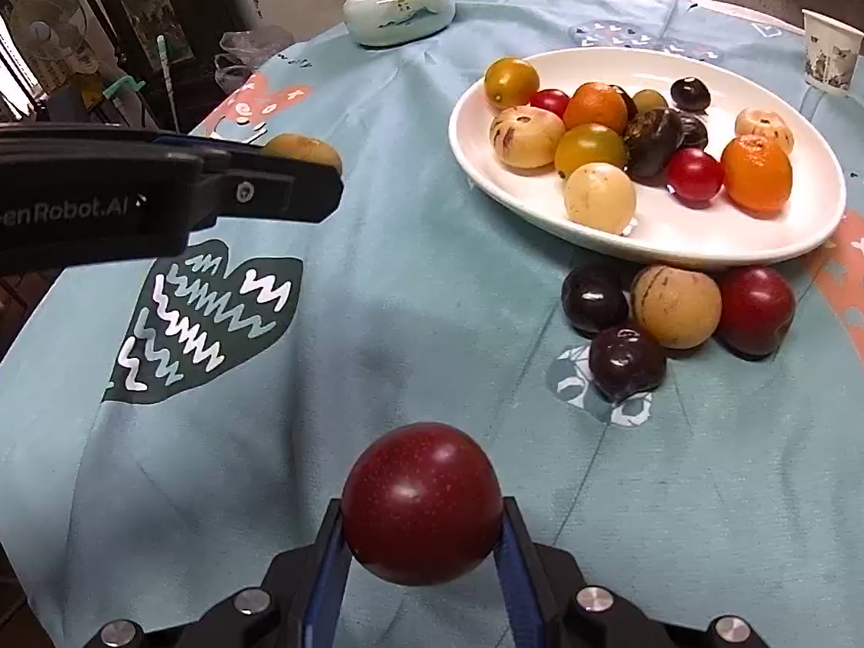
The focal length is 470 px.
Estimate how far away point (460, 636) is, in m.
0.154
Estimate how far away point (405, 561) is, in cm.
10.0
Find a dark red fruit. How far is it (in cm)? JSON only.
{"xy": [421, 495], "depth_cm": 10.1}
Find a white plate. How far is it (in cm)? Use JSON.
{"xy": [667, 229], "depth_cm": 21.4}
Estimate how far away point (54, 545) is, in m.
0.210
